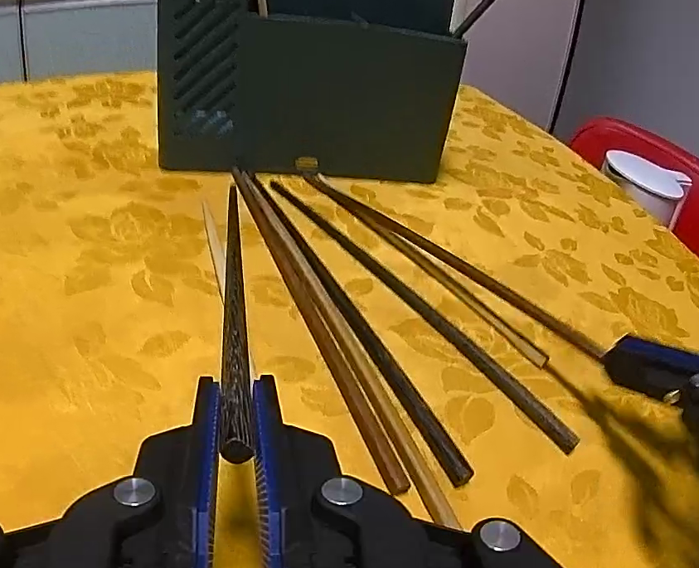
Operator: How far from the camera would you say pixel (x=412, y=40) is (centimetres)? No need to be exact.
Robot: Approximately 31 centimetres
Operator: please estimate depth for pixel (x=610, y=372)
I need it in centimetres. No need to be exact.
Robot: Approximately 21 centimetres
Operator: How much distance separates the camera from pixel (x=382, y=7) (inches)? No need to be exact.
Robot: Approximately 13 inches
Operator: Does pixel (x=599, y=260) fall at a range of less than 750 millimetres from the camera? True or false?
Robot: True
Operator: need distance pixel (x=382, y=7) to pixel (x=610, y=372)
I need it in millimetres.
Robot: Approximately 282 millimetres
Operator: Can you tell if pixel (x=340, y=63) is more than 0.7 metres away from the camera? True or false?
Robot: False
